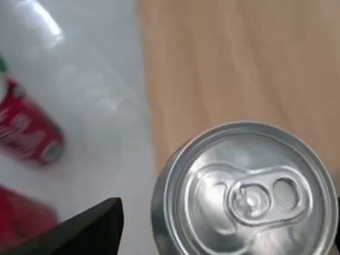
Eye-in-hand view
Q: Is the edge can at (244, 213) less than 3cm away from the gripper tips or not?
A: yep
